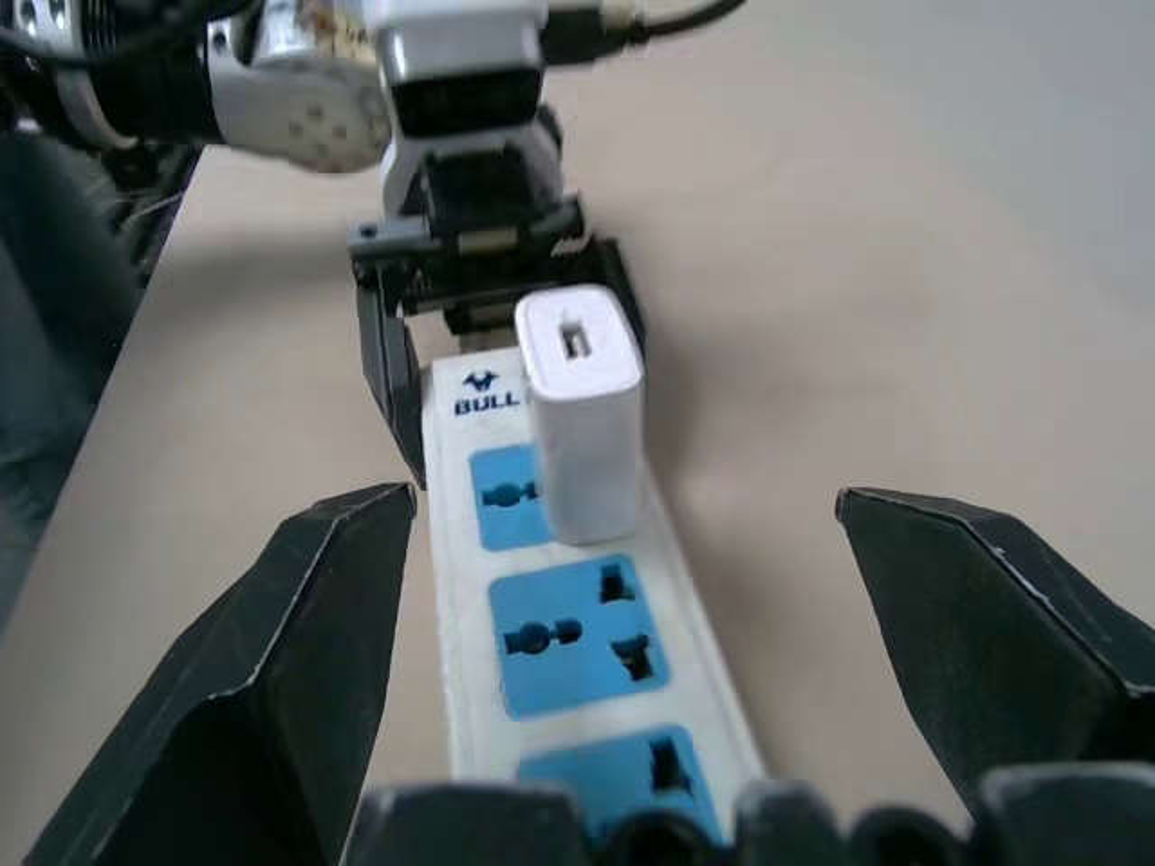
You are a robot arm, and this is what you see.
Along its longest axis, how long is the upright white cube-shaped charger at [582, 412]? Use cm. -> The length of the upright white cube-shaped charger at [582, 412] is about 6.3 cm.
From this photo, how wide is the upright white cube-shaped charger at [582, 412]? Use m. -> The upright white cube-shaped charger at [582, 412] measures 0.025 m across.
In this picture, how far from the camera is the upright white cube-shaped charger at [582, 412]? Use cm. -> Measured from the camera, the upright white cube-shaped charger at [582, 412] is 15.5 cm away.
